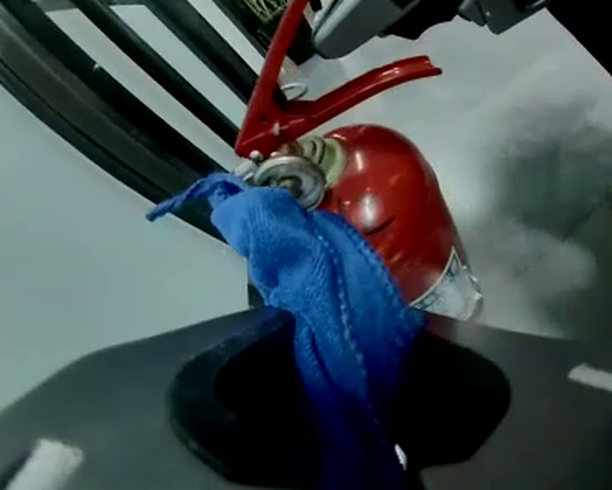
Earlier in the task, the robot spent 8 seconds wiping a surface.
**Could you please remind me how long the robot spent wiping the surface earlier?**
The robot spent 8 seconds wiping the surface.

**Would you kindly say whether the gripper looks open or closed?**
The gripper looks closed around the blue item.

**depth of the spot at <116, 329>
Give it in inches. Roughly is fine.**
Approx. 10 inches

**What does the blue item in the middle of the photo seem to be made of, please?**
It seems to be made of soft, textured fabric.

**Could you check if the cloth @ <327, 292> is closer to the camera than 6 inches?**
Yes

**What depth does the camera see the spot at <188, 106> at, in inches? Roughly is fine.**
Approx. 17 inches

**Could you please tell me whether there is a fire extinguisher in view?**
Yes, there is a fire extinguisher in view.

